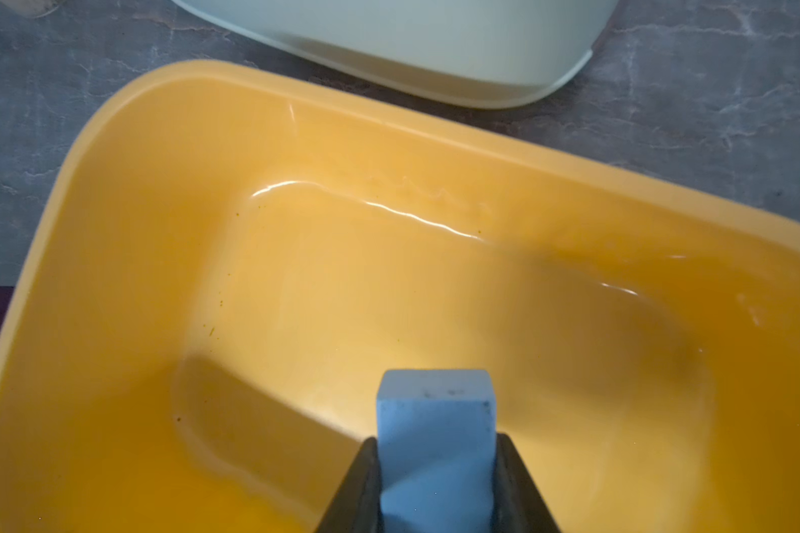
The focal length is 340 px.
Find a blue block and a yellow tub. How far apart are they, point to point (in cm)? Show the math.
Blue block: pixel (436, 406), depth ≈ 7.9 cm
Yellow tub: pixel (288, 237), depth ≈ 16.1 cm
Offset in the image plane ≈ 8.1 cm
Depth offset = 16.1 − 7.9 = 8.2 cm
Straight-line distance = √(offset in the image plane² + depth offset²) = √(8.1² + 8.2²) = 11.5 cm
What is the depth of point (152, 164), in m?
0.13
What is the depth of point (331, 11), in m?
0.12
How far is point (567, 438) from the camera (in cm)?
13.4
